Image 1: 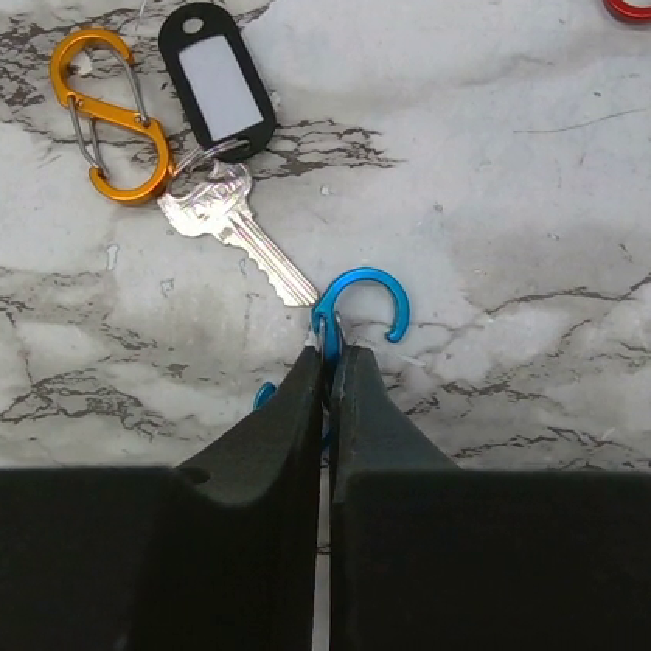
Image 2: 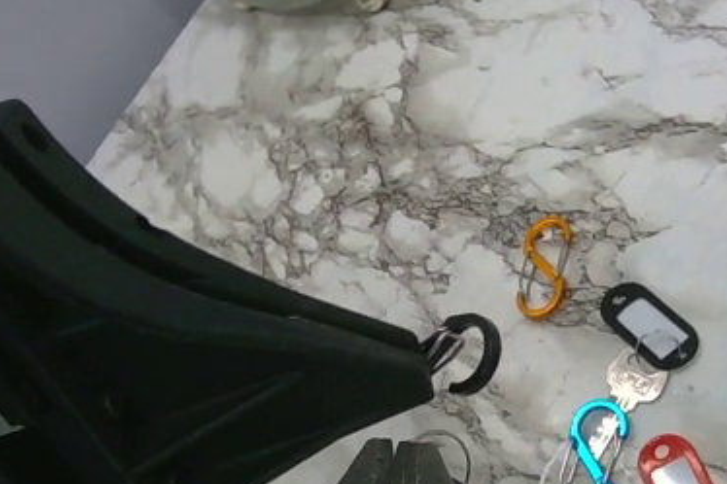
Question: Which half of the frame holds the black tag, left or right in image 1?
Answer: Left

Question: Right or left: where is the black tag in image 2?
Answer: Right

